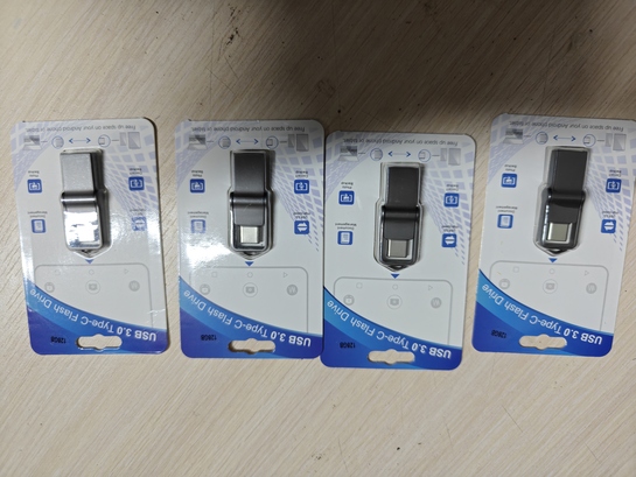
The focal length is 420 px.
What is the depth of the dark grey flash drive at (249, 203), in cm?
19.2
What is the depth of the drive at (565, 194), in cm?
19.1
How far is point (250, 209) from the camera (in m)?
0.19
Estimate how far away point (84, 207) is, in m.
0.19
